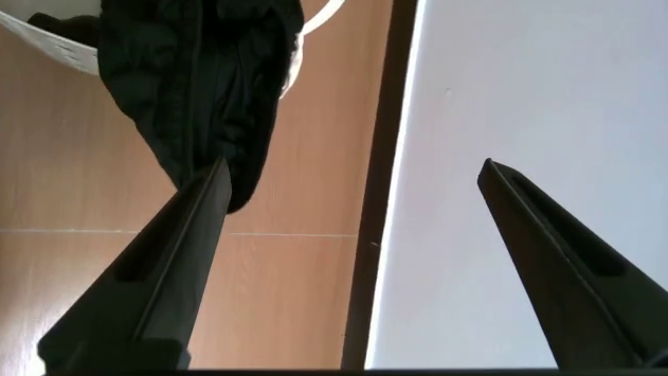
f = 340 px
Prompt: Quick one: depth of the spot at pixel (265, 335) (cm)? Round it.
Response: 86

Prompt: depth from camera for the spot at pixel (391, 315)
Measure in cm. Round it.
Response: 85

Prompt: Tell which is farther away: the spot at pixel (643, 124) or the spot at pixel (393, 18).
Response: spot at pixel (393, 18)

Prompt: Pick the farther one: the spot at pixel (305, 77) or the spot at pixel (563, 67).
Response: spot at pixel (305, 77)

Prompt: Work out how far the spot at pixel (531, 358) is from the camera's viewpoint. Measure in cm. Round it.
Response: 56

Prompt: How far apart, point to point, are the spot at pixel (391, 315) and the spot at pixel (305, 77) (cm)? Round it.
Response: 61

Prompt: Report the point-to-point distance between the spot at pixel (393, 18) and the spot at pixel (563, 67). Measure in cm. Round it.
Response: 49

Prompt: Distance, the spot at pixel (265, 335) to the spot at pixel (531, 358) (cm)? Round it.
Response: 58

